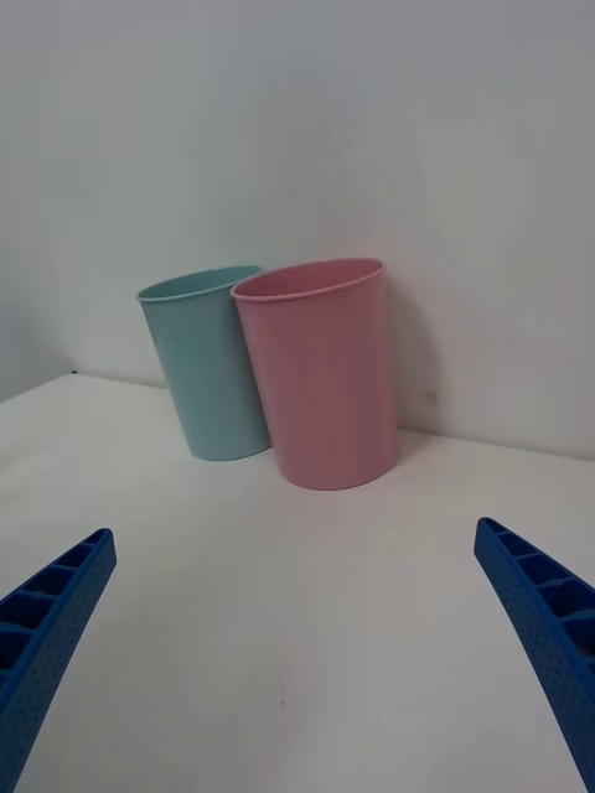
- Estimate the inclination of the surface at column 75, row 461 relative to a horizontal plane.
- 0 deg.
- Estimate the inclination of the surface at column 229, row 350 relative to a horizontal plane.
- 88 deg.
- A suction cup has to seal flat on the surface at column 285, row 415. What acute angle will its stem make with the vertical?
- 88 deg.
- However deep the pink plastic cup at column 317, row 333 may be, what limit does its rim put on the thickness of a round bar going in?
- 0.149 m.
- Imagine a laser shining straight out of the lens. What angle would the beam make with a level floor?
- 24 deg.
